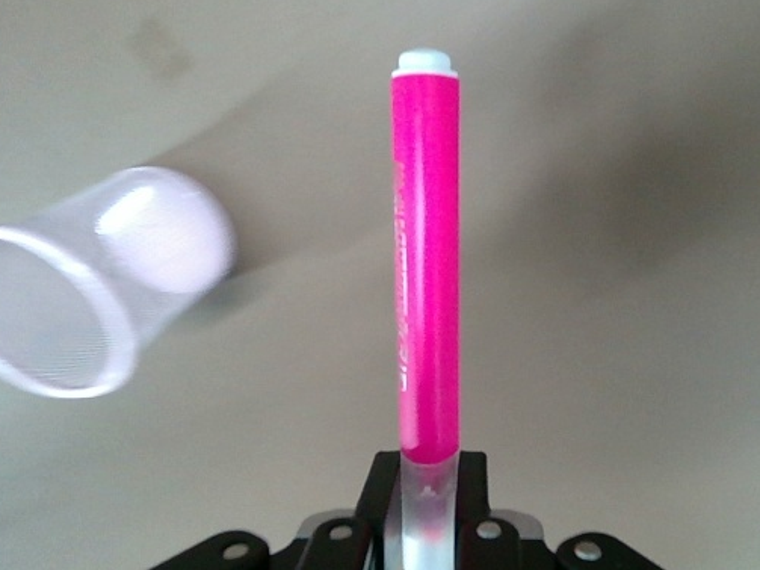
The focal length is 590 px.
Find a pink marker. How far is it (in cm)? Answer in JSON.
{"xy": [425, 88], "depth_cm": 12.3}
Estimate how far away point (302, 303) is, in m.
0.347
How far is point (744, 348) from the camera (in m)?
0.313
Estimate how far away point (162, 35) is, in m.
0.280
